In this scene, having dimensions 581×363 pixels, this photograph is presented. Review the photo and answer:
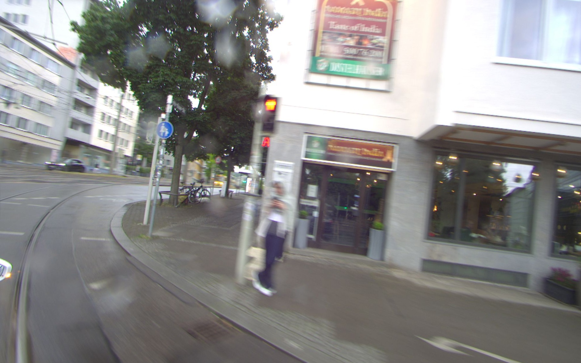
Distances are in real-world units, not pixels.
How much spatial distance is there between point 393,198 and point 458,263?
6.95 ft

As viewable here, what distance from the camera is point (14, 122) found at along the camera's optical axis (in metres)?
35.0

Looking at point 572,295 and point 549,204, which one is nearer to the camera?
point 572,295

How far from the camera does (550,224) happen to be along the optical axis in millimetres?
7075

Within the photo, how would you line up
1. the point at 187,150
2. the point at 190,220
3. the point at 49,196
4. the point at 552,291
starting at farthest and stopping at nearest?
1. the point at 187,150
2. the point at 49,196
3. the point at 190,220
4. the point at 552,291

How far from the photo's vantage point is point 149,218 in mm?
9078

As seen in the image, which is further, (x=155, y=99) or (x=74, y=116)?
(x=74, y=116)

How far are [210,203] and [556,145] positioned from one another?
15.0m

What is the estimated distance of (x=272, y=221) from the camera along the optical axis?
4.40 meters

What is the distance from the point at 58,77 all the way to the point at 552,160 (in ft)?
171

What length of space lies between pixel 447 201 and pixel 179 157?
11780 millimetres

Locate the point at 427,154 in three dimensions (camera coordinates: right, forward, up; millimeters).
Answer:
(3332, 7325, 822)

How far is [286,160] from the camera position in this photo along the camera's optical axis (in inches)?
297

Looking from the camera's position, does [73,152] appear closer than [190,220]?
No

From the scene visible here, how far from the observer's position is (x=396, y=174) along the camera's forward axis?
737 cm

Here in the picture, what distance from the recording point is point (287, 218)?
4383 millimetres

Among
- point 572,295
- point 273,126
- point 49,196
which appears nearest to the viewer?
point 273,126

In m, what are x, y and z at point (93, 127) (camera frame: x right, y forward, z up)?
(-31.35, 47.19, 9.51)

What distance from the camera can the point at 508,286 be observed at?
707 centimetres

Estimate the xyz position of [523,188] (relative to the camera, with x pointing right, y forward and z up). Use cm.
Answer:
(579, 746, 3)

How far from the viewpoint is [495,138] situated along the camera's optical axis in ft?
22.1

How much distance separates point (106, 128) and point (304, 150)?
53954mm

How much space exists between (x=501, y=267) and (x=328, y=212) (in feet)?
13.9
